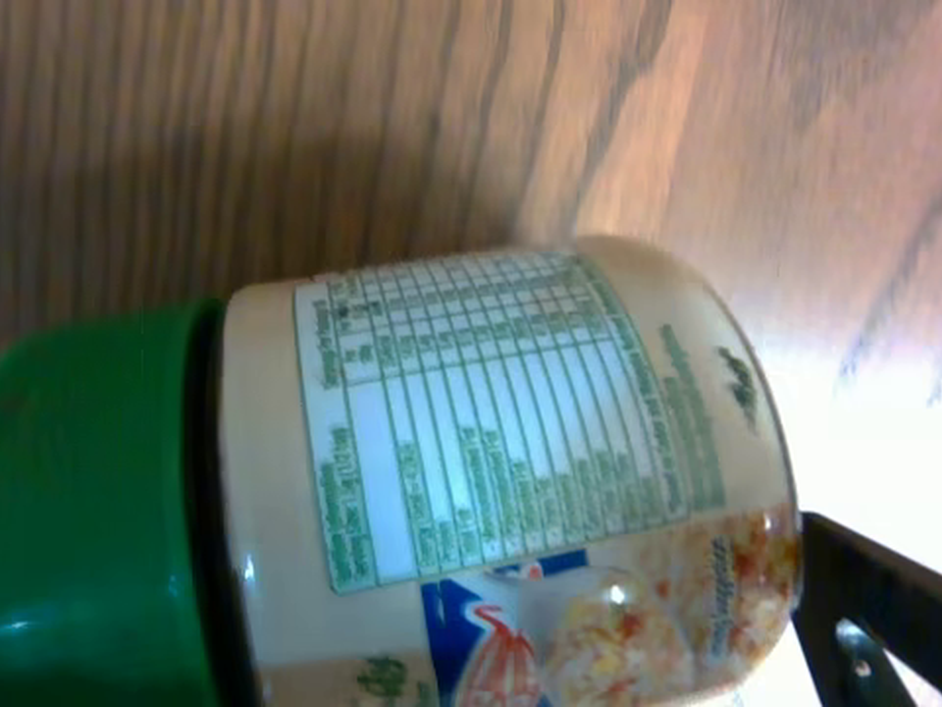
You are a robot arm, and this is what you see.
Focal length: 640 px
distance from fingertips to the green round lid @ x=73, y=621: 5.0 cm
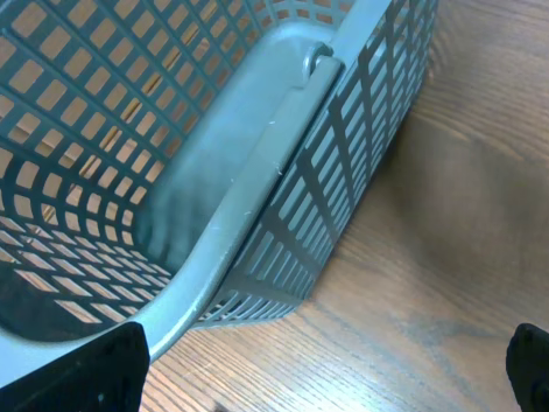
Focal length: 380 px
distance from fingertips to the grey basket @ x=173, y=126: 41.2 cm
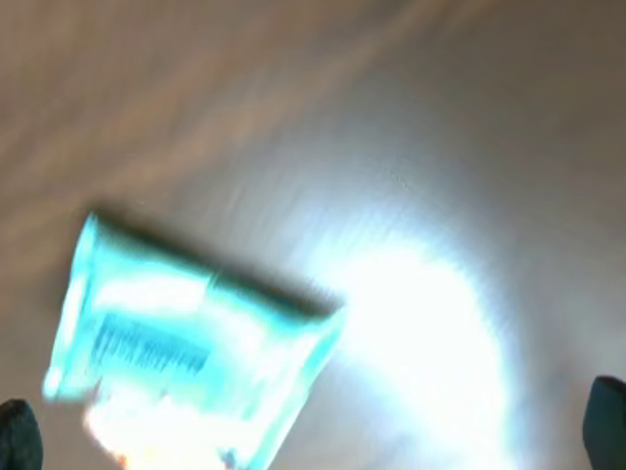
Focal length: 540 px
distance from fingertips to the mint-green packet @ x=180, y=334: 18.2 cm
